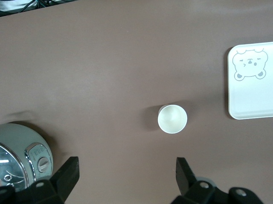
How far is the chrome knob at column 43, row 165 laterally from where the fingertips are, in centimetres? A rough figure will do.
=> left by 25 centimetres
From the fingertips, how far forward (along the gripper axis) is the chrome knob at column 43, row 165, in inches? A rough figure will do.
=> roughly 11 inches
